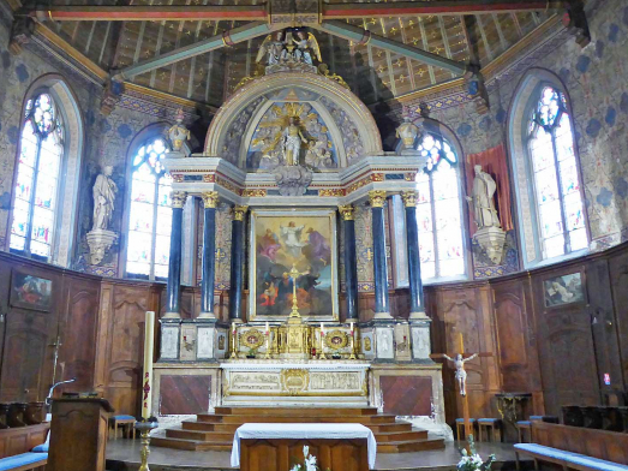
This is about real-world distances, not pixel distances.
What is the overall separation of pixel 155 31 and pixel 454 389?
11445mm

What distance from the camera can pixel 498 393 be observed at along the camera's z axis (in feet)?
46.0

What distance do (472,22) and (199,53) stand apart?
22.0 feet

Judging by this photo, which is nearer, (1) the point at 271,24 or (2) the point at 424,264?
(1) the point at 271,24

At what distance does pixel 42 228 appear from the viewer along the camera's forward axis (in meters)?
13.5

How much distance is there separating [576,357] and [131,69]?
37.9 ft

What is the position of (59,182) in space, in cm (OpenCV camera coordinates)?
(-592, -124, 1406)

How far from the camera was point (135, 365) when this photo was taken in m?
14.3

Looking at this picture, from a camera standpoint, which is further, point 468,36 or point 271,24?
point 468,36

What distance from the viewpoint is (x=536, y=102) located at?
574 inches

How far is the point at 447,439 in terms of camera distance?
12.7 metres

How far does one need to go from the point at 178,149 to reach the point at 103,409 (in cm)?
1032

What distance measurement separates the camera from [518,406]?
45.1 feet

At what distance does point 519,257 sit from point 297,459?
9024 mm

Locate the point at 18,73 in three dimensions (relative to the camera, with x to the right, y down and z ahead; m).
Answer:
(-6.17, -3.37, 12.48)

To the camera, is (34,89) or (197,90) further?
(197,90)

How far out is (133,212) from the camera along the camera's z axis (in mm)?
15446

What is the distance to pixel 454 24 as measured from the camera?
15583mm

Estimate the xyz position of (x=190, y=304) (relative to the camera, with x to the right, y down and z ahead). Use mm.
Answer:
(-3070, 1708, 15361)

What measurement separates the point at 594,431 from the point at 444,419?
532cm

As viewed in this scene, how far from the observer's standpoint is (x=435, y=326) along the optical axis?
15.3 m
